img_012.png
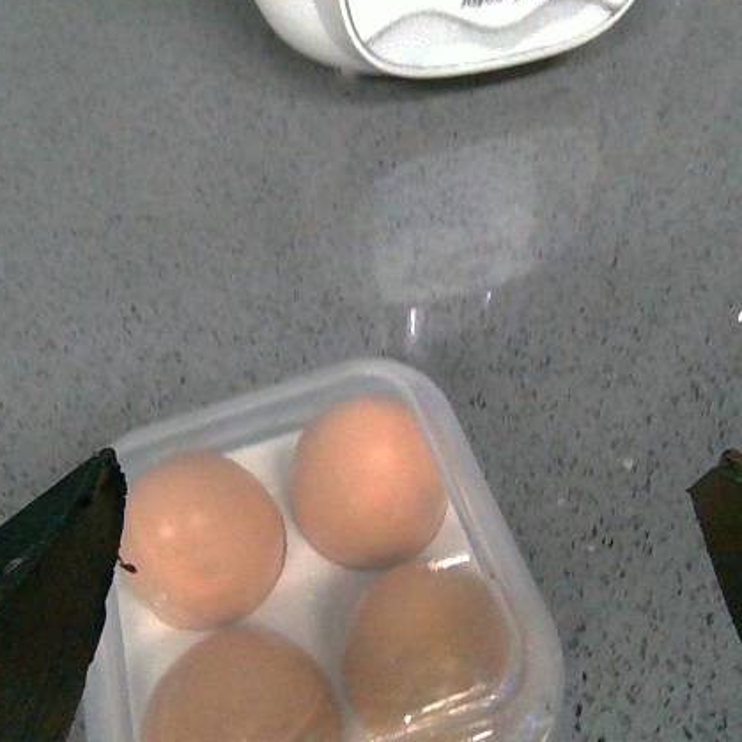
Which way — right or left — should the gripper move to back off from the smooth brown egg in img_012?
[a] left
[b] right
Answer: b
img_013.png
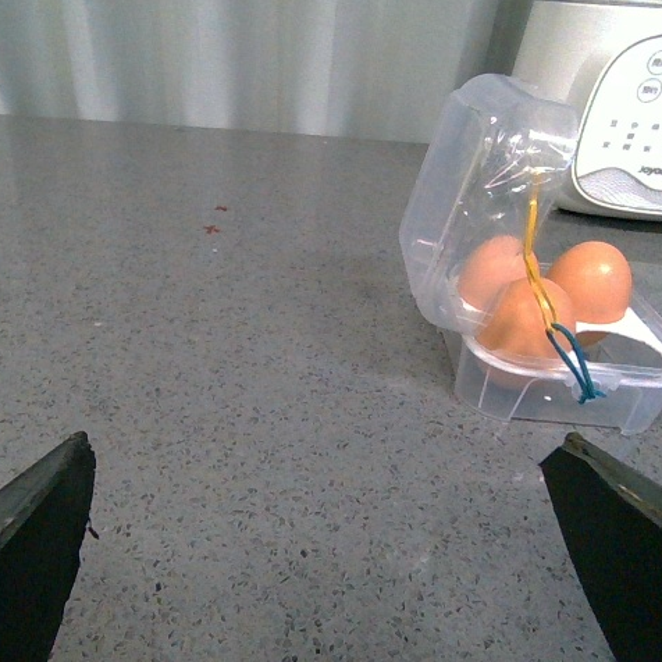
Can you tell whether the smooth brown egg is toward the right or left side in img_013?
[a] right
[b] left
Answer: a
